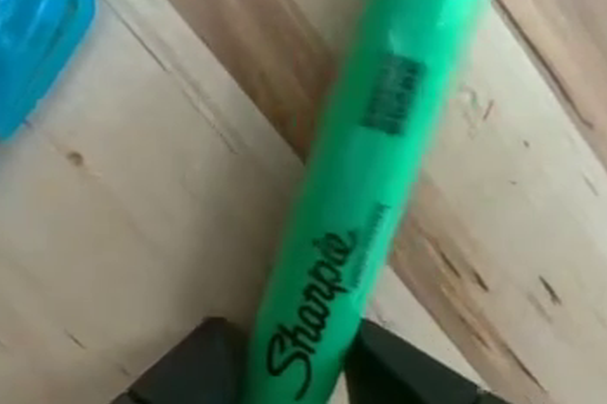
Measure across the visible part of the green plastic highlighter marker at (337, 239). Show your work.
Real size ≈ 1.6 cm
Endpoints: (288, 221), (386, 258)
Size in pixels = √((386 − 288)² + (258 − 221)²) = 105 px
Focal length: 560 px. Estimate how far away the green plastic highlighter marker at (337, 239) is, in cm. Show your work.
Depth = focal length × real size ÷ size in pixels = 560 × 1.6 ÷ 105 = 8.5 cm
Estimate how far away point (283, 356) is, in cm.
8.7
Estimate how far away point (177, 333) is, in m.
0.101
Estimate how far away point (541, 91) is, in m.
0.096
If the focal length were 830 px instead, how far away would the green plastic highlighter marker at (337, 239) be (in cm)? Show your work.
Depth = focal length × real size ÷ size in pixels = 830 × 1.6 ÷ 105 = 12.6 cm
